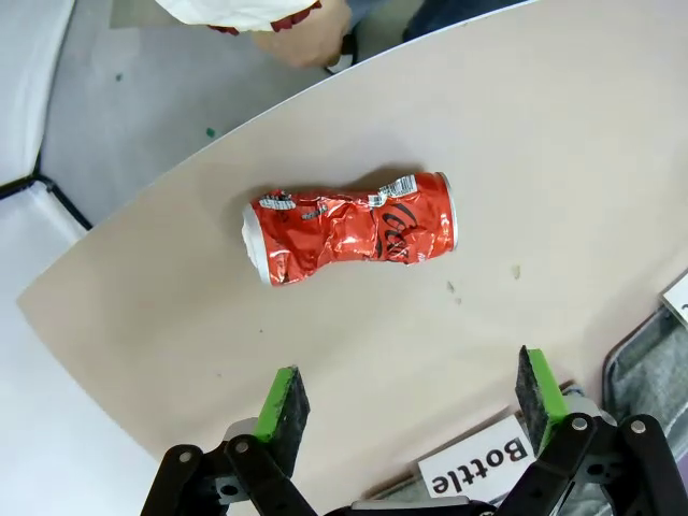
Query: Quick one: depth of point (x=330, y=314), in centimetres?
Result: about 28.6 centimetres
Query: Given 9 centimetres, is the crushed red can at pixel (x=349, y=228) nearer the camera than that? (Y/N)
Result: N
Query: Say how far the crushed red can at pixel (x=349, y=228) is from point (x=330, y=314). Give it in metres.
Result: about 0.088 metres
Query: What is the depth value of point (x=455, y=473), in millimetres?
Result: about 332 millimetres
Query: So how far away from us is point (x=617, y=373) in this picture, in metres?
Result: about 0.343 metres
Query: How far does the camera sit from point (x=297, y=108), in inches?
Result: about 9.0 inches
